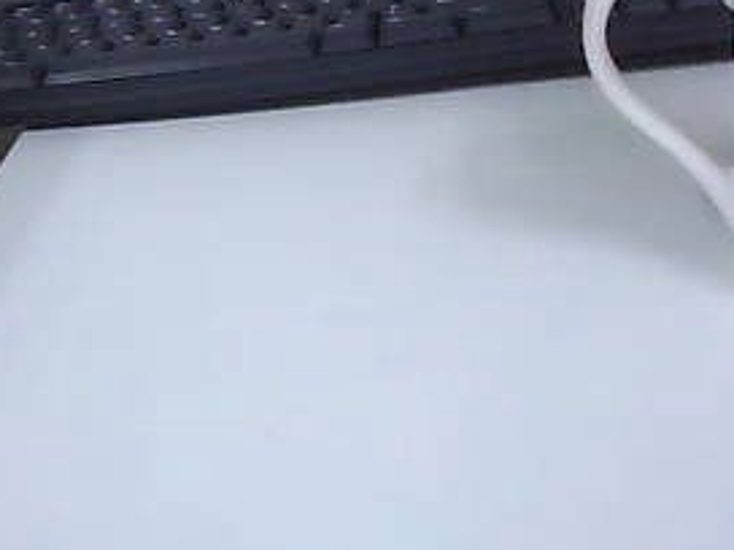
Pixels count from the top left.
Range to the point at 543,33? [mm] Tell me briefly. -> Measured from the camera, the point at 543,33 is 476 mm away.
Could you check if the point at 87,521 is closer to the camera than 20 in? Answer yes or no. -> Yes
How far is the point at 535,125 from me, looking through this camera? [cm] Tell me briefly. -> From the lens, the point at 535,125 is about 46.2 cm away.
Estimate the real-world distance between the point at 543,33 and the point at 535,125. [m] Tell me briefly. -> The Euclidean distance from the point at 543,33 to the point at 535,125 measures 0.040 m.
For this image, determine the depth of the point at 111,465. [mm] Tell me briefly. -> The camera is separated from the point at 111,465 by 316 mm.
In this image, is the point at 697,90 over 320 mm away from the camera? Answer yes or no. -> Yes
